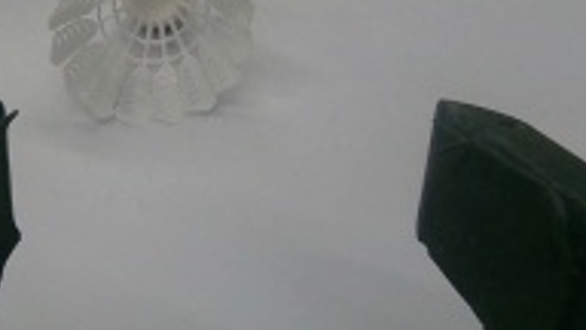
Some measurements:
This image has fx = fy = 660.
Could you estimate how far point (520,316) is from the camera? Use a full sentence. From the lens, point (520,316) is about 87 mm away.
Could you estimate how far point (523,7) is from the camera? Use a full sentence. From the lens, point (523,7) is about 269 mm away.
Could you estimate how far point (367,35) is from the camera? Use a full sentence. From the lens, point (367,35) is about 254 mm away.
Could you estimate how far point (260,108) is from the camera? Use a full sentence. From the lens, point (260,108) is about 221 mm away.
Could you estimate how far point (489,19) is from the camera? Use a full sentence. From the lens, point (489,19) is about 263 mm away.
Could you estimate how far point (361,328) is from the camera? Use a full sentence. From the lens, point (361,328) is about 160 mm away.
